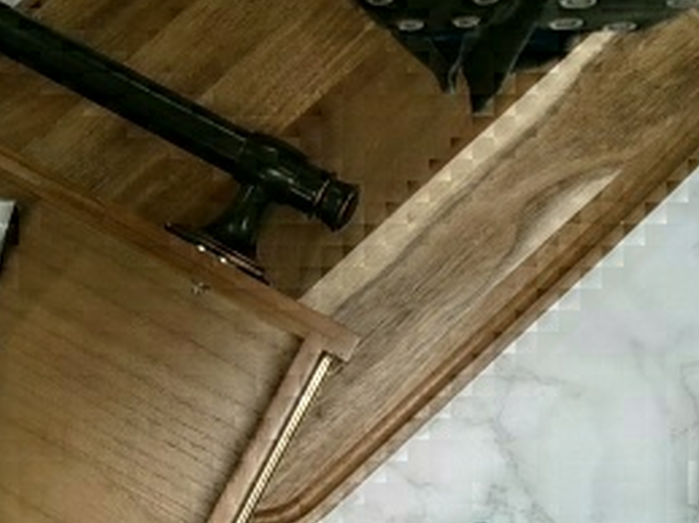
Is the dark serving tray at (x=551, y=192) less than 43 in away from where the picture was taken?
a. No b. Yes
b. Yes
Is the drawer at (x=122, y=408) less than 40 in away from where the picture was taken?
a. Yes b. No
a. Yes
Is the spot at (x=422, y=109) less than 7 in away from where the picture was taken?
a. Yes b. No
b. No
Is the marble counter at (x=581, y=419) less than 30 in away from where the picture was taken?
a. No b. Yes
b. Yes
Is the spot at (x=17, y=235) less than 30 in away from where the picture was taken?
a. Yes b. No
a. Yes
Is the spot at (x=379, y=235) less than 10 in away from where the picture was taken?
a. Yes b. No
b. No
